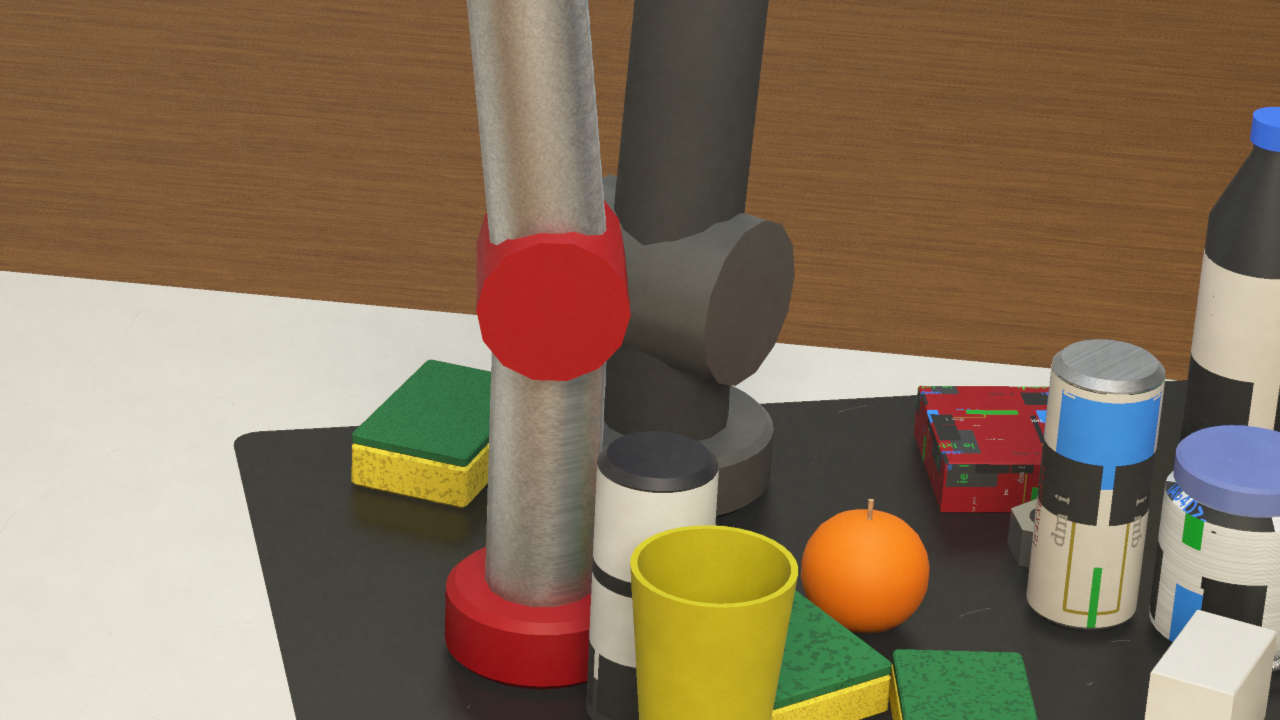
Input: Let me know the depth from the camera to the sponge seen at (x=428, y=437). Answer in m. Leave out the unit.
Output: 1.68
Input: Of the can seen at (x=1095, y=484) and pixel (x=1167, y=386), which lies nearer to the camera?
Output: can seen at (x=1095, y=484)
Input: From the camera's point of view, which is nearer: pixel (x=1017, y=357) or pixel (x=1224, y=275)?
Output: pixel (x=1224, y=275)
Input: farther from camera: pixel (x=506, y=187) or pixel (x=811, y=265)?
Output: pixel (x=811, y=265)
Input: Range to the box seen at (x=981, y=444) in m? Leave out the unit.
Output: 1.70
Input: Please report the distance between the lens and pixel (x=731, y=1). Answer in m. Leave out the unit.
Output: 1.59
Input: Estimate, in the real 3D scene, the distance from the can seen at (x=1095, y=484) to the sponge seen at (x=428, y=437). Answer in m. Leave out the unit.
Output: 0.34
